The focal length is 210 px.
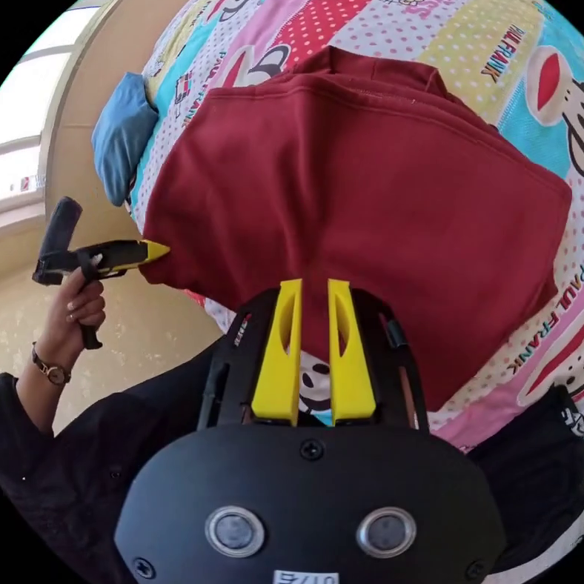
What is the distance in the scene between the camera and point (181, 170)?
0.239 m

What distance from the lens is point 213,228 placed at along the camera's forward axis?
0.818ft

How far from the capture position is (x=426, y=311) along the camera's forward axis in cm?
16.4

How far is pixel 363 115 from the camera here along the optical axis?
0.138 metres

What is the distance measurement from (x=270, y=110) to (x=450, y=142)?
0.589 feet

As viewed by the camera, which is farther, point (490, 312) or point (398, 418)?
point (490, 312)

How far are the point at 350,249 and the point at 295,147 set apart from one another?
0.112 metres

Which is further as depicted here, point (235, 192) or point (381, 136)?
point (235, 192)

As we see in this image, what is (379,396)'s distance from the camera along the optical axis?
2.38 inches

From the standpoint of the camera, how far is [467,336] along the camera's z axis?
14.7 centimetres

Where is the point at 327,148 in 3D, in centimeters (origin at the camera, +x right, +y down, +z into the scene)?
(3.0, -13.1, 16.1)

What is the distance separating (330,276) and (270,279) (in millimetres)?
74

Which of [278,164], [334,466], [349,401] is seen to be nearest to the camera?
[334,466]

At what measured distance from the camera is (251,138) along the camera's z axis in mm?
190

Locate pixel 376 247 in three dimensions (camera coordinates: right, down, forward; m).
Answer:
(0.074, -0.040, 0.171)

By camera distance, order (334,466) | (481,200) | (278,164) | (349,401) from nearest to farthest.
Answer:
(334,466) → (349,401) → (481,200) → (278,164)

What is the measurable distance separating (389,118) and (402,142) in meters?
0.027

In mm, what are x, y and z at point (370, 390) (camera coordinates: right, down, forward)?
(26, 34, 62)

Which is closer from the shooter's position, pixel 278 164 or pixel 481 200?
pixel 481 200

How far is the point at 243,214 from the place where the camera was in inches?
8.85

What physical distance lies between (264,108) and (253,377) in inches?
9.85

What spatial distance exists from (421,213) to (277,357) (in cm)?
16.3

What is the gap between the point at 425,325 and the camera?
0.548 feet
